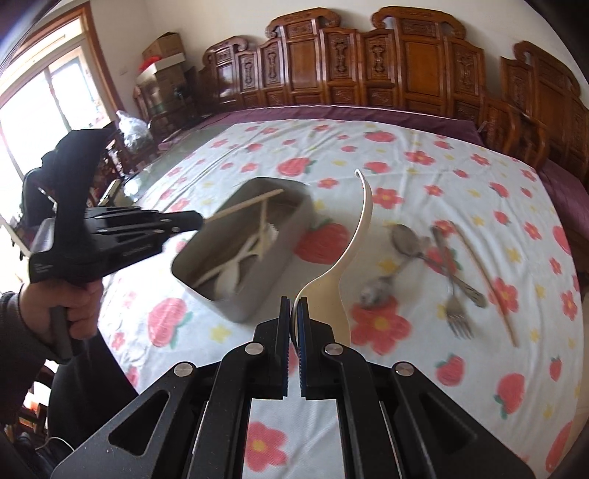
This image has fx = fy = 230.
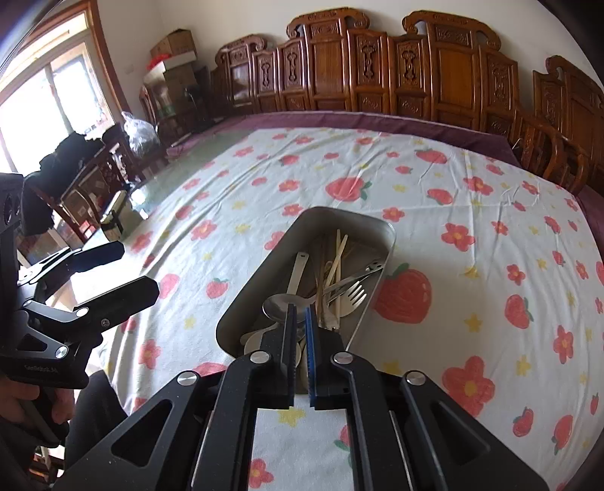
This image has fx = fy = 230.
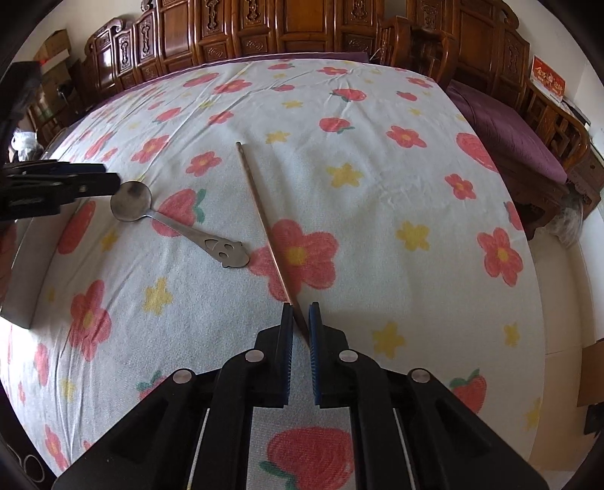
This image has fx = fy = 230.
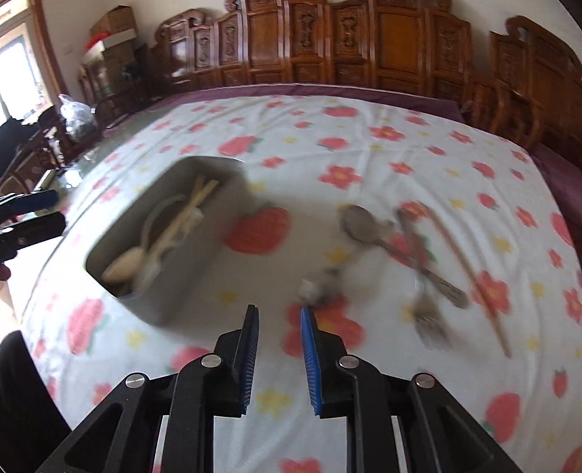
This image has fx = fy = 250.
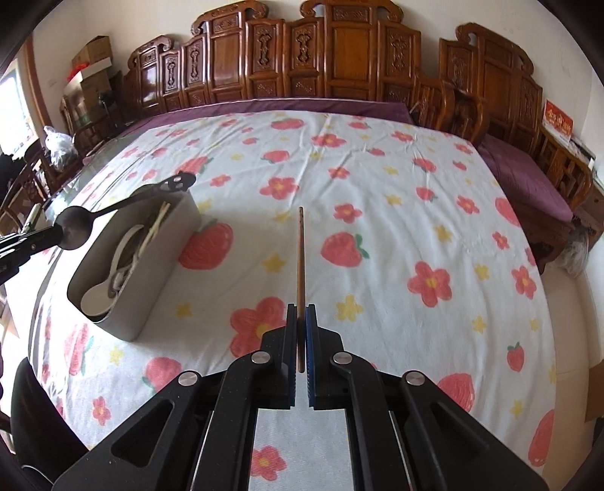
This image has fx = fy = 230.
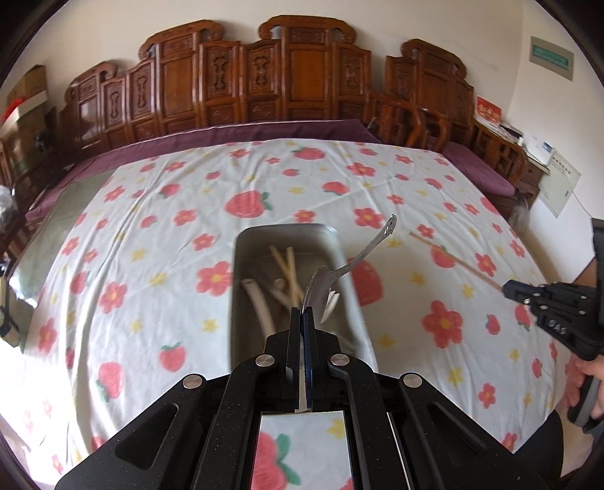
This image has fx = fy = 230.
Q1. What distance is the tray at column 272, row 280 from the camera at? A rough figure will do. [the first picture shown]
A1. 11 in

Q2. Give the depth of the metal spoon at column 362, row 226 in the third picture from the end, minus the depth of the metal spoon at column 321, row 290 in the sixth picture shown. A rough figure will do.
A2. 3 in

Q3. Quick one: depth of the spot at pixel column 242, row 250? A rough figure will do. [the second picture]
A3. 14 in

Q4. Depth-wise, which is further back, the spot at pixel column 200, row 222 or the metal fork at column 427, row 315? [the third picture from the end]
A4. The spot at pixel column 200, row 222

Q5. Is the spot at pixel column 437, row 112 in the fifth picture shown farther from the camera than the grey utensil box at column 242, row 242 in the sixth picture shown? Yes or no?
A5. Yes

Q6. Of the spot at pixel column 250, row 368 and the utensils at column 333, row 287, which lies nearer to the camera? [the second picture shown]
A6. The spot at pixel column 250, row 368

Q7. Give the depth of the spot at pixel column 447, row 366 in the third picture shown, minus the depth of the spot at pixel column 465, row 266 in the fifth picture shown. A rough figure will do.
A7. -5 in

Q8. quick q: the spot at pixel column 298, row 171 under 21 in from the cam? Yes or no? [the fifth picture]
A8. Yes

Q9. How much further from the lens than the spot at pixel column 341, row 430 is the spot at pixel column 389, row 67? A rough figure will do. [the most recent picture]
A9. 29 in

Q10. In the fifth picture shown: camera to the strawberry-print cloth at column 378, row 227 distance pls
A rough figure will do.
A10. 11 in

